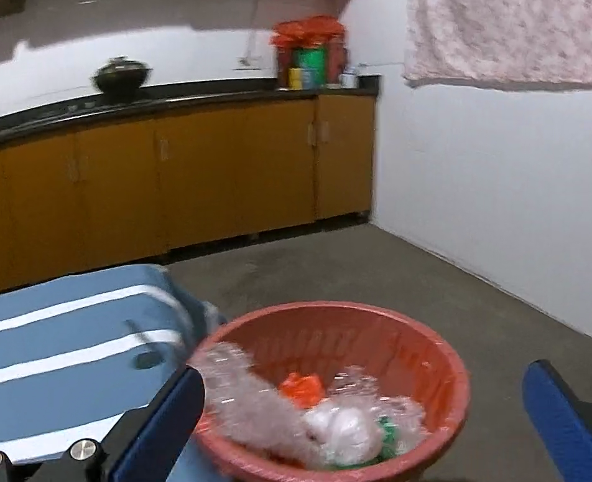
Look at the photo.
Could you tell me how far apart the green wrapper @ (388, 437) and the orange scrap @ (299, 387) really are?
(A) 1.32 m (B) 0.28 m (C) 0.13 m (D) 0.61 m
(C)

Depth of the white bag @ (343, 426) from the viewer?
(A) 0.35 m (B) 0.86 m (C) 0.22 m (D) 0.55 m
(A)

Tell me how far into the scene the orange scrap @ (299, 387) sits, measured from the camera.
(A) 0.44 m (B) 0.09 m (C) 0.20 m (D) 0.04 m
(A)

